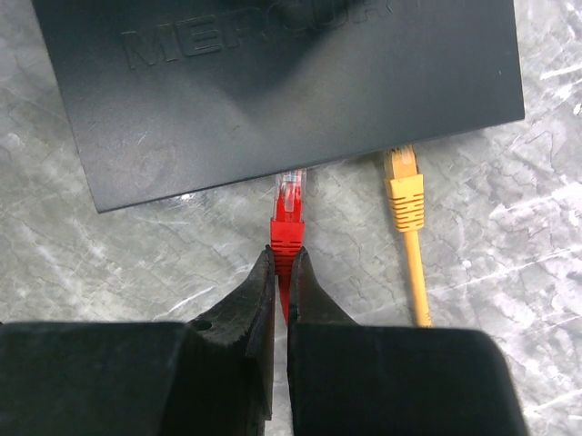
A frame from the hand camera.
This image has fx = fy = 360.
The depth at the surface at 117,64 is 0.115 meters.
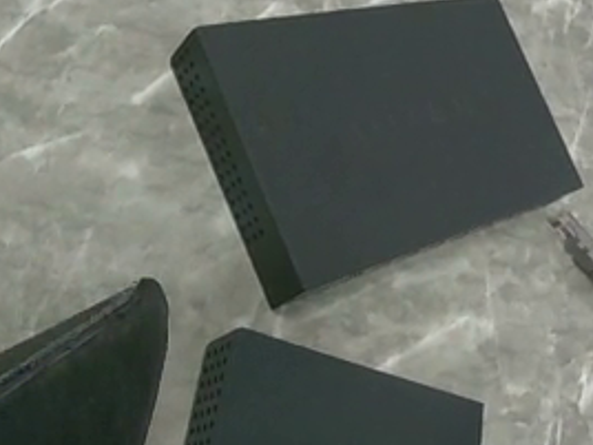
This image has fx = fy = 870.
The depth at the surface at 425,80 is 0.350 meters.
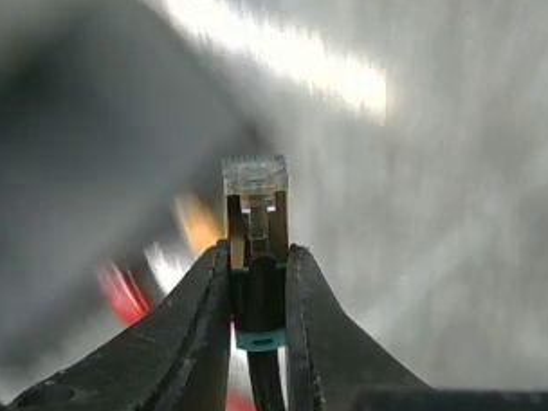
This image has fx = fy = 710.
The depth at the surface at 298,292 is 0.116 meters.
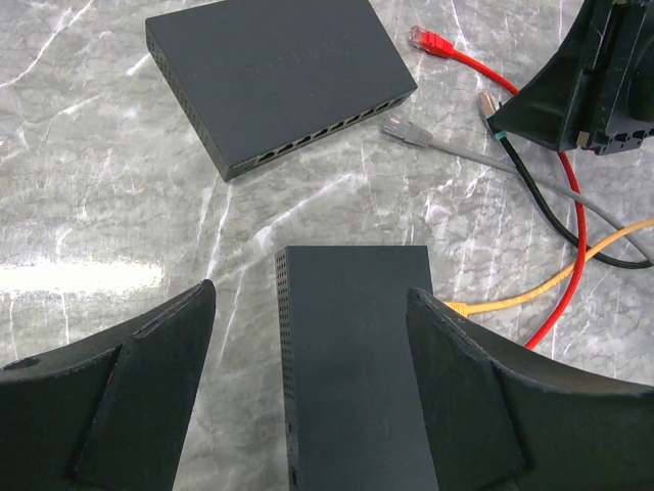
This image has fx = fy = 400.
The depth at the surface at 170,146 is 0.244 meters.
